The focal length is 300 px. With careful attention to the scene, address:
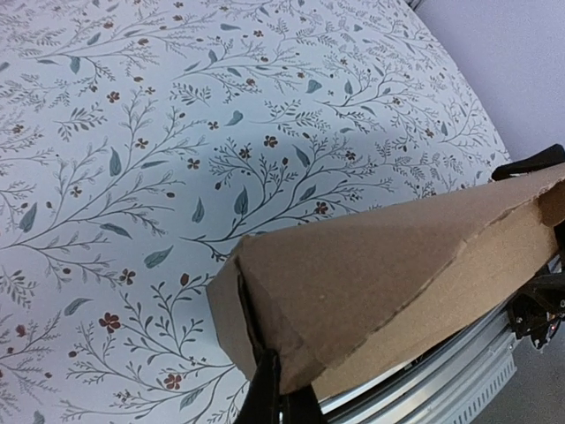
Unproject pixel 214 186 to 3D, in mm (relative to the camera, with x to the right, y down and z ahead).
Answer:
(-66, -21, 304)

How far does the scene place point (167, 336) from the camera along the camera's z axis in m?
0.240

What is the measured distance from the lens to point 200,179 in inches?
11.89

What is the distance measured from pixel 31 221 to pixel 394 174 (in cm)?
43.5

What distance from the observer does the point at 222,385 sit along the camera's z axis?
23.8 cm

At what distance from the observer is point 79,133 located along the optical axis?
0.277 m

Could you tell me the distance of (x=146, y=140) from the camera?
0.299 metres

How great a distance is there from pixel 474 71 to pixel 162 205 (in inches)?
30.10

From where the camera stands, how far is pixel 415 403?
27.9 centimetres

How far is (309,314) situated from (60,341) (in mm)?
265

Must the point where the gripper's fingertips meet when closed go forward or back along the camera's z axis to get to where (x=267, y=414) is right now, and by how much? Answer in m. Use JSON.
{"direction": "back", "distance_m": 0.034}

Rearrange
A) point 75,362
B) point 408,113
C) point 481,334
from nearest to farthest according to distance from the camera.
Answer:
point 75,362, point 481,334, point 408,113

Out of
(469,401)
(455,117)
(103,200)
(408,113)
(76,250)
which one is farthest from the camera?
(455,117)

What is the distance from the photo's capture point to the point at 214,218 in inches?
11.52

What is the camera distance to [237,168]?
318 mm

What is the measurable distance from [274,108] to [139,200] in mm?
196

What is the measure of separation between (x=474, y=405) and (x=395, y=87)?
51.2cm

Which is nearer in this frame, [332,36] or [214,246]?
[214,246]

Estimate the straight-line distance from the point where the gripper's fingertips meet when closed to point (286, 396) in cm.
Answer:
2.5

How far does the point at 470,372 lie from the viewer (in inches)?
12.36

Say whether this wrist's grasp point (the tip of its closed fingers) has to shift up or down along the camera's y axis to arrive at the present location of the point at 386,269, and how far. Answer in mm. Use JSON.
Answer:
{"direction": "up", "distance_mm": 36}

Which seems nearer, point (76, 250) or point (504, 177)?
point (504, 177)

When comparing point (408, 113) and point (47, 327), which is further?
point (408, 113)

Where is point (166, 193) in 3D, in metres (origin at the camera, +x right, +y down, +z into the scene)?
(-0.113, -0.013, 0.286)

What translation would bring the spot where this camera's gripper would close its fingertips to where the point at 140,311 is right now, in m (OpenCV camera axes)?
(-0.125, 0.041, 0.148)

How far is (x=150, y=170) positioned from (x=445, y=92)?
1.805ft

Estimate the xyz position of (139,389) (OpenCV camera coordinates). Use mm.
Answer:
(-125, 162, 214)
